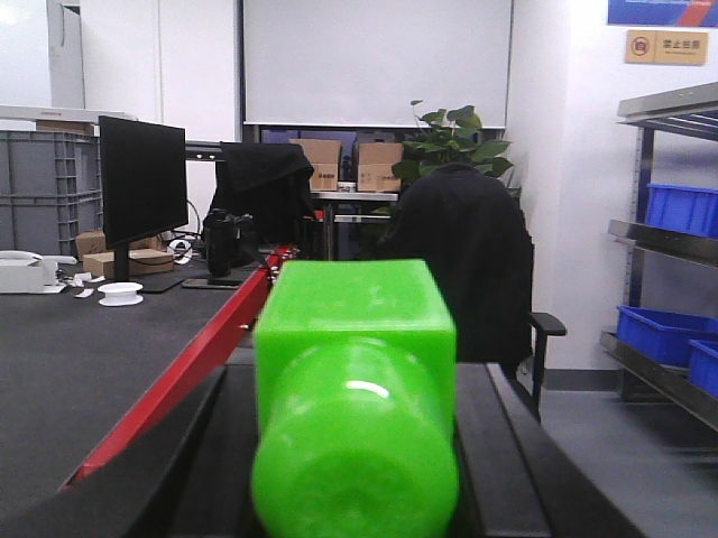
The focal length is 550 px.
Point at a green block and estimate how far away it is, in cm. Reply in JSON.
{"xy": [353, 326], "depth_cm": 8.6}
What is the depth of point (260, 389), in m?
0.086
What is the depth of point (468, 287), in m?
1.996
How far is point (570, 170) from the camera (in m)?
2.679
